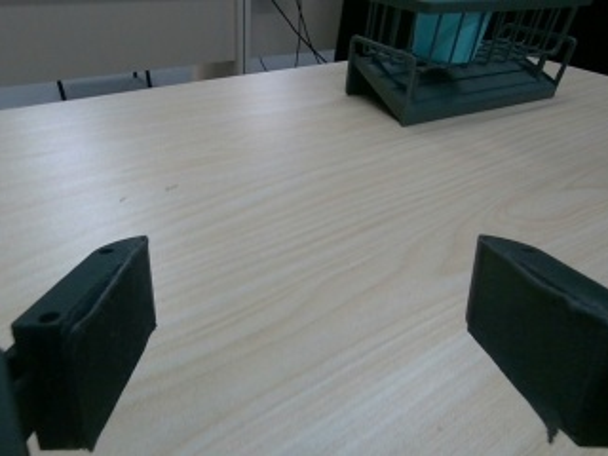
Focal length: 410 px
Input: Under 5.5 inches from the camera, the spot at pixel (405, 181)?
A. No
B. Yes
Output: A
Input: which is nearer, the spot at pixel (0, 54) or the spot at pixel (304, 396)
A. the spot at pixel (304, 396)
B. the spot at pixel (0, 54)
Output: A
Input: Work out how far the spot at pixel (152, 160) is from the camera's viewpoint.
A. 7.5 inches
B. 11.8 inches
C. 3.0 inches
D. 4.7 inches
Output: B
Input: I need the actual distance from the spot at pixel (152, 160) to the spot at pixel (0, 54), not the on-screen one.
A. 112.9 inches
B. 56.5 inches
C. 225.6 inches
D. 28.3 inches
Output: B
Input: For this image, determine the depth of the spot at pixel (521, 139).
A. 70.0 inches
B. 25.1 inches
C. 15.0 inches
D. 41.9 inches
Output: C
